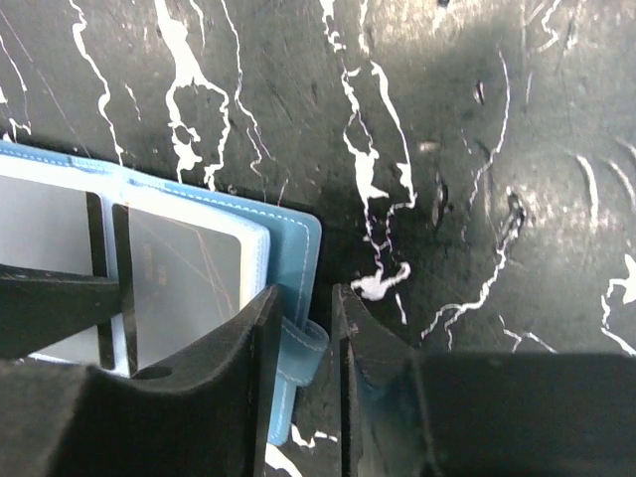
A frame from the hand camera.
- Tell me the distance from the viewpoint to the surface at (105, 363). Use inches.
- around 7.3 inches
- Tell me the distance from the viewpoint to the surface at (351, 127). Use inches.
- around 5.2 inches
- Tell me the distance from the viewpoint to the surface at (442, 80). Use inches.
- around 4.7 inches
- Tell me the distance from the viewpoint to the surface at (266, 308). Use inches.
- around 4.9 inches
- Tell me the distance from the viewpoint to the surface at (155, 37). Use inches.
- around 5.6 inches
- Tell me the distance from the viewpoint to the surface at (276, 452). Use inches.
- around 7.7 inches
